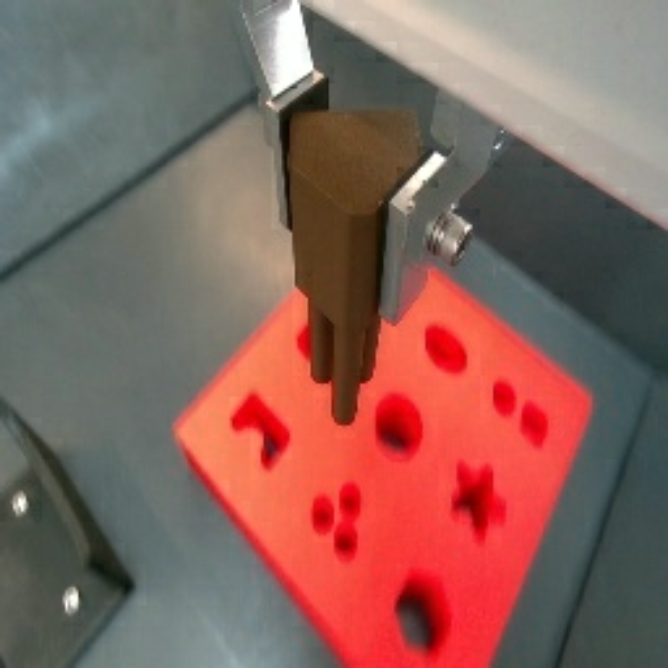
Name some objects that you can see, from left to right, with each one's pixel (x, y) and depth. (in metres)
- black metal bracket: [61, 580], 0.287 m
- red board with holes: [408, 533], 0.267 m

